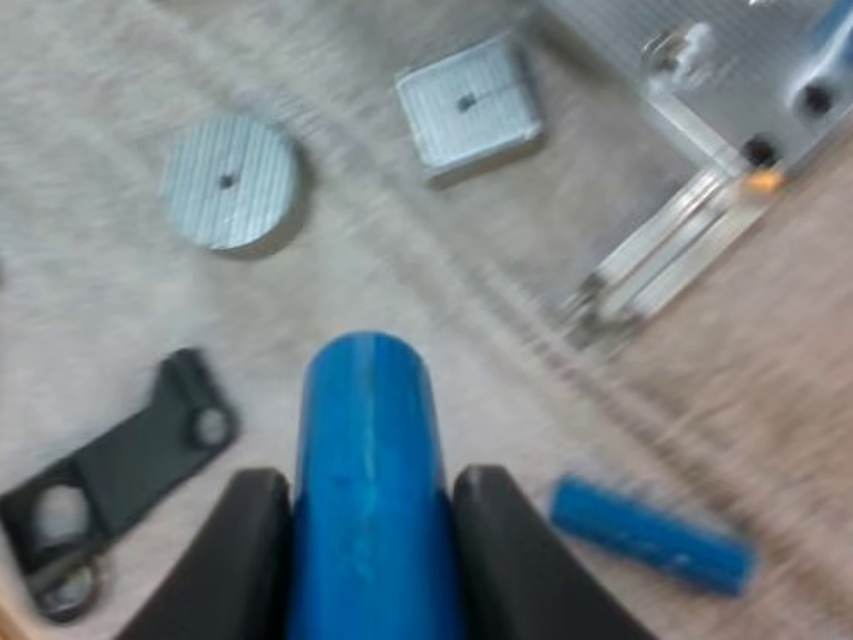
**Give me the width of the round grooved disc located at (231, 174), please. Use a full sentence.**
The round grooved disc located at (231, 174) is roughly 0.049 m across.

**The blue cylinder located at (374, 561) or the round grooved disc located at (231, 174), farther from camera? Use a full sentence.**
In terms of distance to the camera, between the blue cylinder located at (374, 561) and the round grooved disc located at (231, 174) the larger belongs to the round grooved disc.

